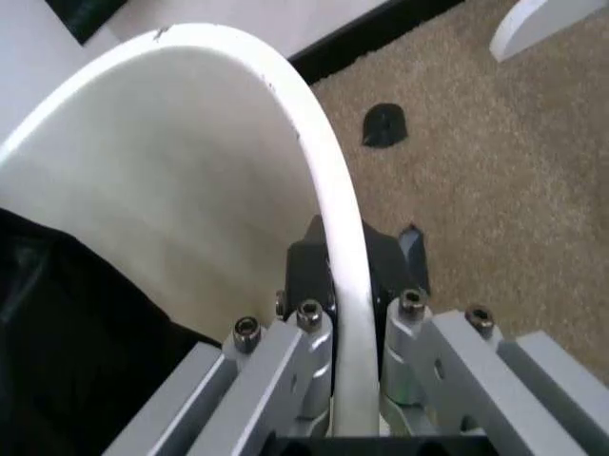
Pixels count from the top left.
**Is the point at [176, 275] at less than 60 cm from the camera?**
yes

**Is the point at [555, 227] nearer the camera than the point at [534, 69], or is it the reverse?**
the point at [555, 227]

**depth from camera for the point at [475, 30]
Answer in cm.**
42.4 cm

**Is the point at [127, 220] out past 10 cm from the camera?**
yes

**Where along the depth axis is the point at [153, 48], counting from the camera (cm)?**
15.6 cm

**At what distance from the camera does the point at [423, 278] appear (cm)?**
33.2 cm

